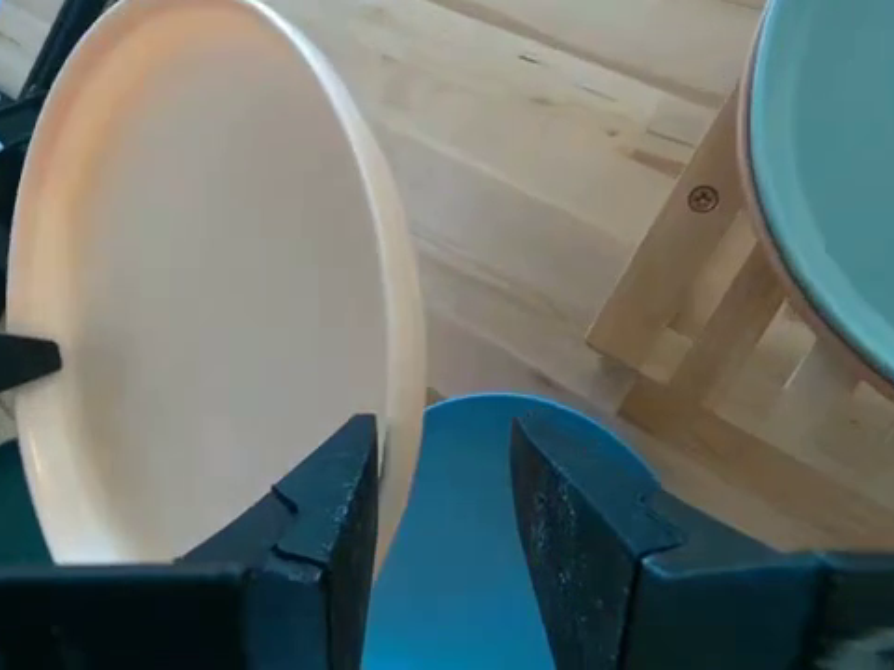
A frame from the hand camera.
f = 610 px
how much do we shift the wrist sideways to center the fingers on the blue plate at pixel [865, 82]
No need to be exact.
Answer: 11 cm right
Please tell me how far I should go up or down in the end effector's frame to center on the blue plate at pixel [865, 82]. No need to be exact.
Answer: 6 cm up
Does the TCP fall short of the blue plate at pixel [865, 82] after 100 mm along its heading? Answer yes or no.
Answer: no
